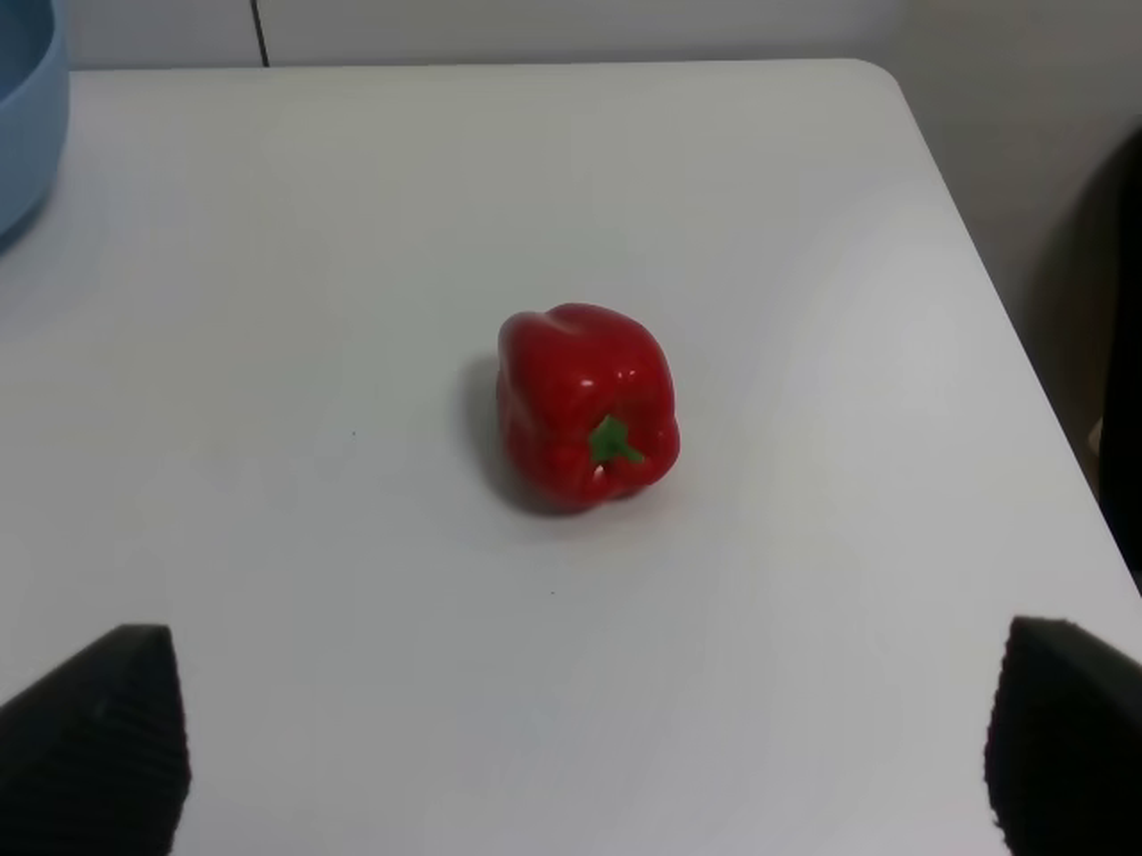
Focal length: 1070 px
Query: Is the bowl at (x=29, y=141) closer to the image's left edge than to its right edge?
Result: yes
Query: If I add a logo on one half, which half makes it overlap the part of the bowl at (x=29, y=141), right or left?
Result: left
